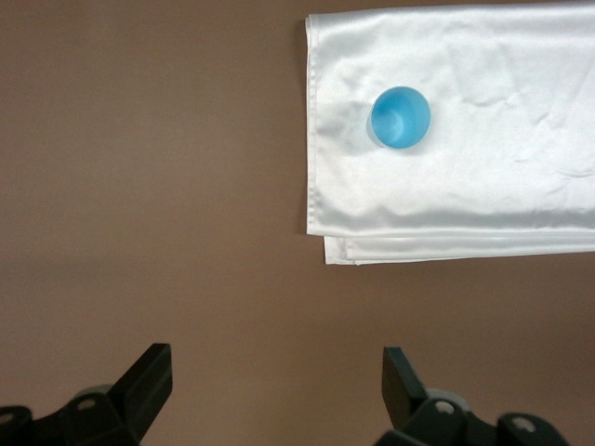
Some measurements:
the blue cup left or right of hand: right
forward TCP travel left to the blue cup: 36.0 centimetres
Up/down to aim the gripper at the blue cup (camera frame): up
